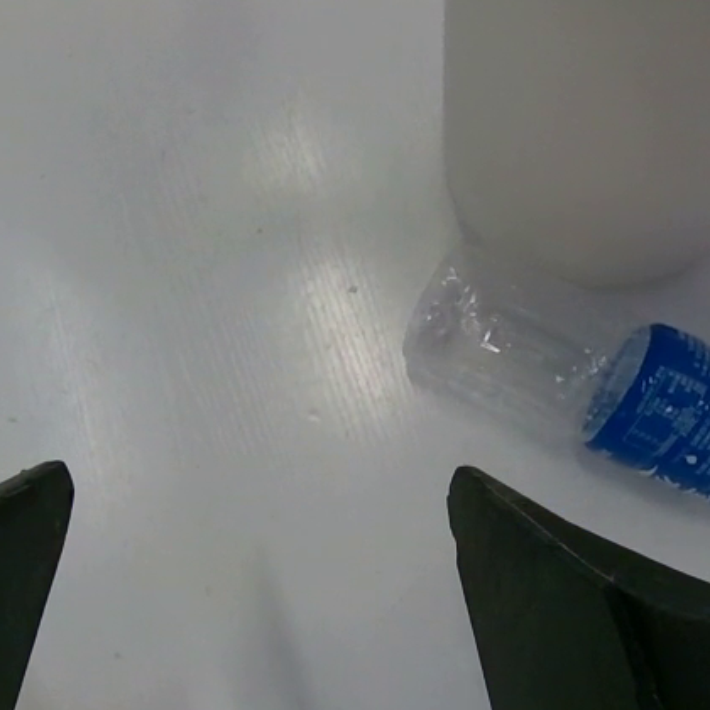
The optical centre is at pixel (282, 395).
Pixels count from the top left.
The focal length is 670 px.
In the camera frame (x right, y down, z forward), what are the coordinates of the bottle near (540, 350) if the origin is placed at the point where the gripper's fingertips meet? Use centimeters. (13.8, -4.2, 19.0)
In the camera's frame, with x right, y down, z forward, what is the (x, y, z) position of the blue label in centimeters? (17.1, 1.1, 26.6)
